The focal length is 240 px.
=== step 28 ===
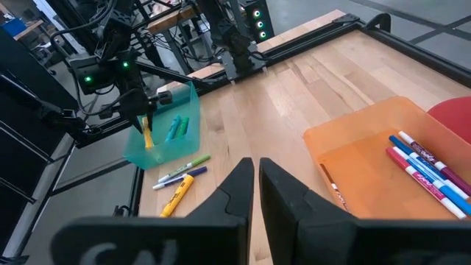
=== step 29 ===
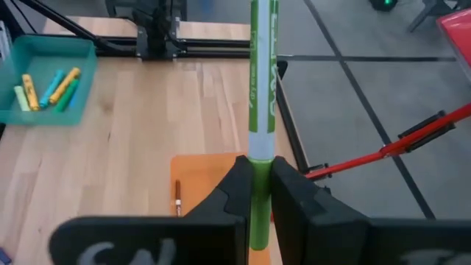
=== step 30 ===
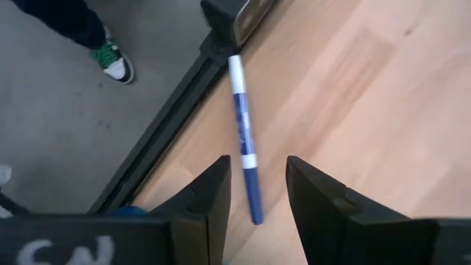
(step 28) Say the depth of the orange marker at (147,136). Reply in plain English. Roughly 63.8 centimeters.
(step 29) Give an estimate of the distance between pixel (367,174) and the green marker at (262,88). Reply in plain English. I'd say 187.5 centimeters.
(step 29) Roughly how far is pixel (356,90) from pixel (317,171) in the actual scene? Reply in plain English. They're about 194.0 centimeters apart.
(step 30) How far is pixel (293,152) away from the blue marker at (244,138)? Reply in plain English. About 4.3 centimeters apart.
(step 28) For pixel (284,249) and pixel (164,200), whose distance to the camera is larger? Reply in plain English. I'd go with pixel (164,200).
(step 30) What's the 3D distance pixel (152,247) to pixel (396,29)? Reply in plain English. I get 23.5 centimeters.
